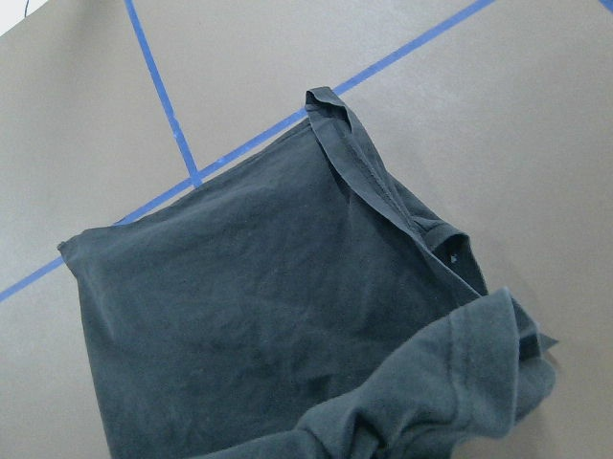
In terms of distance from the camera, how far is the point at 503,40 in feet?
1.26

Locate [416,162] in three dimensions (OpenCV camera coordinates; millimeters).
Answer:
(93, -57, 379)

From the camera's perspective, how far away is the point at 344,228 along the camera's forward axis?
1.207ft

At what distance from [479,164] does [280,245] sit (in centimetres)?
17.8

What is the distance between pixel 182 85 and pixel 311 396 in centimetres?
35.7

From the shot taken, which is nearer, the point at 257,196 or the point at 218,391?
the point at 218,391

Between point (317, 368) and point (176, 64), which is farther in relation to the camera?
point (176, 64)

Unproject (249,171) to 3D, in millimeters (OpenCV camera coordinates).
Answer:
(-55, -53, 418)

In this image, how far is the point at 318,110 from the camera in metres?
0.42

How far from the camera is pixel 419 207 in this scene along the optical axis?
36.2 centimetres

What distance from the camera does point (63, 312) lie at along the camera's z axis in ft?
1.49

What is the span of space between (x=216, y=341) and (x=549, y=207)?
0.29 meters

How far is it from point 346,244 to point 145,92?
31.3cm

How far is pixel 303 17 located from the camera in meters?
0.47

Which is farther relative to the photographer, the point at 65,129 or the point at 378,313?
the point at 65,129

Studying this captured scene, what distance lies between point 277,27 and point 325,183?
0.668 feet

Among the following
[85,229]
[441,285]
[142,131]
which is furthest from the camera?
[142,131]

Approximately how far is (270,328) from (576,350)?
223 millimetres

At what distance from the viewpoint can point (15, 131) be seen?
56.7 cm

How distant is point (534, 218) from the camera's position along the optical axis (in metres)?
0.33

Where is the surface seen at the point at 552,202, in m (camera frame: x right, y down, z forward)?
(0.184, -0.020, 0.334)

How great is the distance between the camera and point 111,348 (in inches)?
16.32

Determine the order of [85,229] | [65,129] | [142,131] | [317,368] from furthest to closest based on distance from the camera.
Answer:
[65,129] → [142,131] → [85,229] → [317,368]
